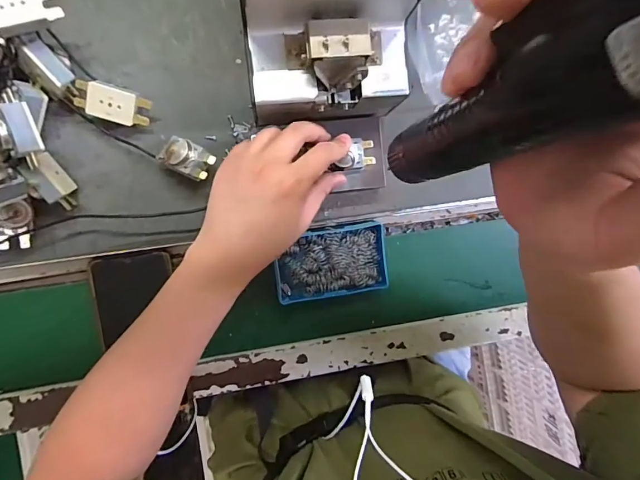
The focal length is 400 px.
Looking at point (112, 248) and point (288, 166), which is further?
point (112, 248)

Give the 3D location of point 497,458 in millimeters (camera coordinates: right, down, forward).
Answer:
(146, 179, 331)

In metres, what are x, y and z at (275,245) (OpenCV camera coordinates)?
(-0.036, 0.004, 0.321)

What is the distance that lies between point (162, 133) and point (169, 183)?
0.153 feet

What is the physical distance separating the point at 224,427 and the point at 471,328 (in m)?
0.332

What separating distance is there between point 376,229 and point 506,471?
0.771 ft

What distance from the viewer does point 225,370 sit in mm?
427

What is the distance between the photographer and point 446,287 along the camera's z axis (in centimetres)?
46.5

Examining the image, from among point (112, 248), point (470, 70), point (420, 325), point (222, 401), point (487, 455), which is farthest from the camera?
point (222, 401)

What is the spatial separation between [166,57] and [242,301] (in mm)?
249

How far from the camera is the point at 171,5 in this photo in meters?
0.371

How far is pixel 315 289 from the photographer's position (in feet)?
1.365

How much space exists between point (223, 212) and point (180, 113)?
0.422 feet

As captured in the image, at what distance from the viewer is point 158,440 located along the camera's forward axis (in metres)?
0.334

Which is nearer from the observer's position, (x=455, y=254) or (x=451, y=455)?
(x=451, y=455)

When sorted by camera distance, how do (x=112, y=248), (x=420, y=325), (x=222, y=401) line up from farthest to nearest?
(x=222, y=401)
(x=420, y=325)
(x=112, y=248)

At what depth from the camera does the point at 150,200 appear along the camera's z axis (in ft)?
1.237

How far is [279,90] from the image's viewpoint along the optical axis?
0.313 metres

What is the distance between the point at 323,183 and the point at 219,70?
14.9 cm

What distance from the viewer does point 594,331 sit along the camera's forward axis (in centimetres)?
25.7

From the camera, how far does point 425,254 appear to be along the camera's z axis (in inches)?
17.93

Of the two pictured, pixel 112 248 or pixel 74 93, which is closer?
pixel 74 93

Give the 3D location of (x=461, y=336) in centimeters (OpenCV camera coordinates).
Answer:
(16.2, 11.0, 46.4)
